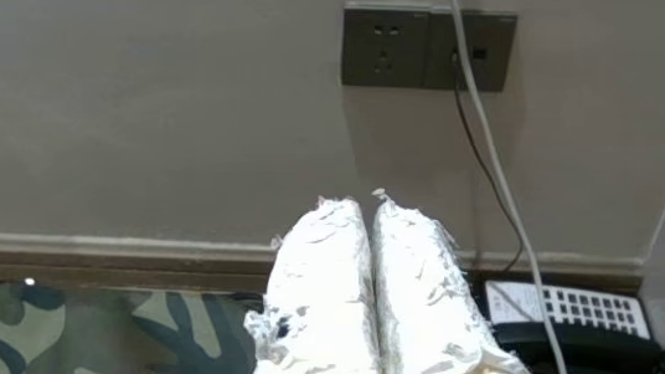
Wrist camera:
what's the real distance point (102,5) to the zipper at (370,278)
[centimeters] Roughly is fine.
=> no zipper in view
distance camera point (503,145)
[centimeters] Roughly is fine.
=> around 93 cm
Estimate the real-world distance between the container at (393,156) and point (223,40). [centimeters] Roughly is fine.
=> not in frame
